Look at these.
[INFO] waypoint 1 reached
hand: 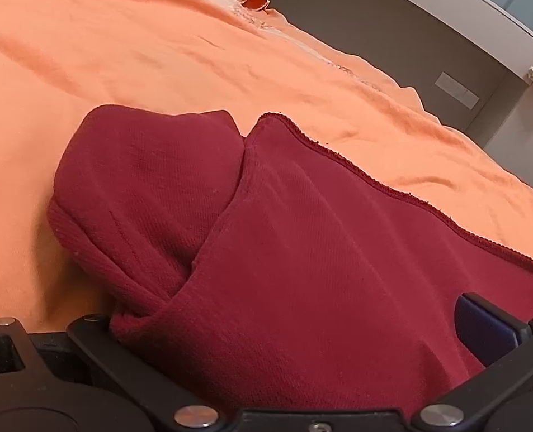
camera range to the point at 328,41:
2.35 m.
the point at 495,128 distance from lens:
1.77 m.
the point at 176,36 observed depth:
0.44 m.
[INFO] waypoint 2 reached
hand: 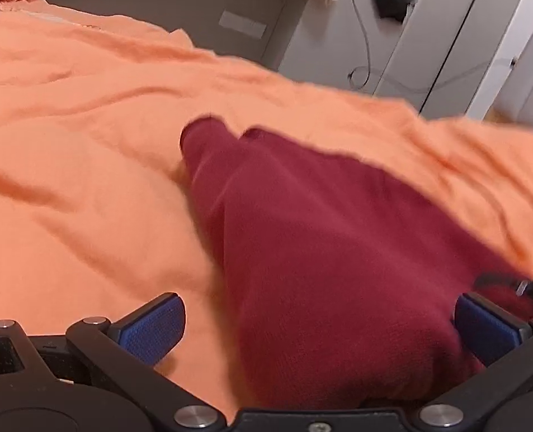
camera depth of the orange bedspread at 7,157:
0.23 m.
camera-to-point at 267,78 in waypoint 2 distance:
0.66 m.
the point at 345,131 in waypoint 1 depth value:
0.48 m.
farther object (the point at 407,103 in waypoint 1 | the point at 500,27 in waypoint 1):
The point at 500,27 in waypoint 1.
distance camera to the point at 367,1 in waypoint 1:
2.16 m.
